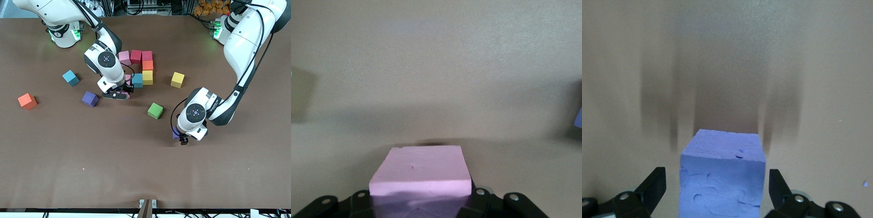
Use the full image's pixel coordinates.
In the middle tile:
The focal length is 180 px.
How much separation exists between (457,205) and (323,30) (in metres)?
0.205

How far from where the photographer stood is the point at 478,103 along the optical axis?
184mm

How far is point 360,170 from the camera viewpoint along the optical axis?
0.670ft

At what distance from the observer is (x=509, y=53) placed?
0.175m

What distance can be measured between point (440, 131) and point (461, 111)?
31 millimetres

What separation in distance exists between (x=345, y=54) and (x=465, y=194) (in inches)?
6.88

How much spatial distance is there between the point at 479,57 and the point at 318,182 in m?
0.236

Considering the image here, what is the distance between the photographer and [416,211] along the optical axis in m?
0.109

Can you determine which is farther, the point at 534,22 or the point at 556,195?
the point at 556,195

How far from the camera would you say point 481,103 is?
0.184 m

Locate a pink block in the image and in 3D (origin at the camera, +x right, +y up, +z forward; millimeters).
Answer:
(420, 175), at (-11, -42, 111)

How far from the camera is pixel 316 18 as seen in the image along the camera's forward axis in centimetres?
17.8

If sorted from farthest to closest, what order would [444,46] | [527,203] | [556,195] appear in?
[556,195] → [444,46] → [527,203]

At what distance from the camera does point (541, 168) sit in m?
0.192

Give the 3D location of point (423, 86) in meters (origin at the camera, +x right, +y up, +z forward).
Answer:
(-0.015, 0.025, 0.184)

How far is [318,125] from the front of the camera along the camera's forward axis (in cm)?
19.8

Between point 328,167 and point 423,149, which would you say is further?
point 328,167

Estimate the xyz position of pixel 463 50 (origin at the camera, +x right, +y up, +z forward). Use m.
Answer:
(0.026, 0.060, 0.176)
